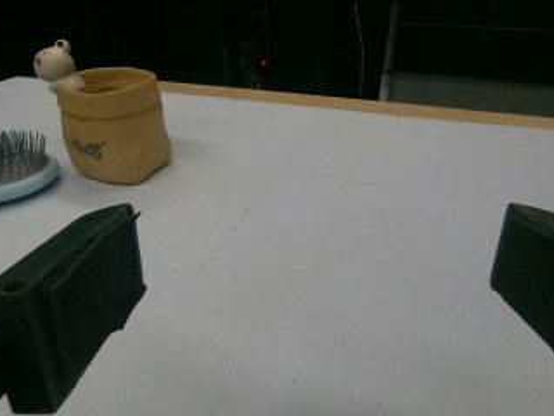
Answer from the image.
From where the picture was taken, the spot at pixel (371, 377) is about 16.5 cm away.
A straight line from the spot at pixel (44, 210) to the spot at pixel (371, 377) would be 25.9 cm long.
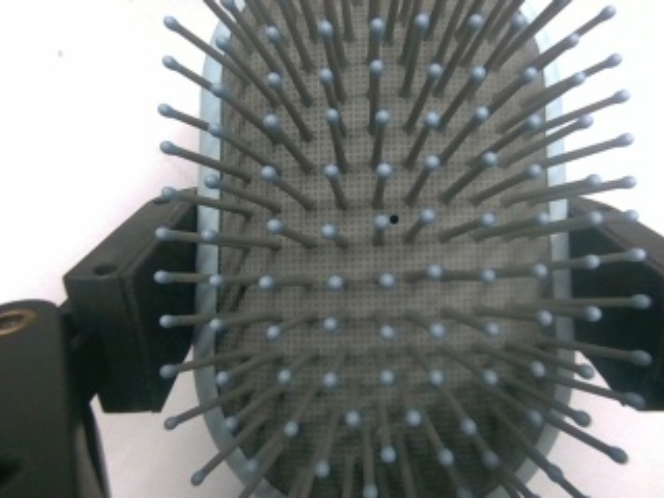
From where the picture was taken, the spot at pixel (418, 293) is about 9.0 cm away.
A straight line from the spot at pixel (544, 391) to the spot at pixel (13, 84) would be 18.1 cm long.
